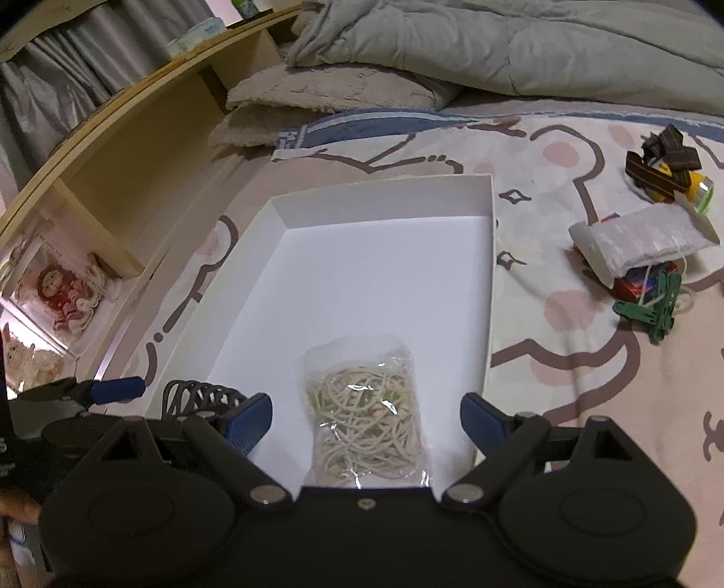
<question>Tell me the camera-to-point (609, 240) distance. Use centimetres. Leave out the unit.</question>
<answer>21.0</answer>
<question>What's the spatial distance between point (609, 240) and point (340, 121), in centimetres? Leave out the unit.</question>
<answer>46.6</answer>
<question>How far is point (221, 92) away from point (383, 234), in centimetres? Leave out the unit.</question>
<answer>92.7</answer>
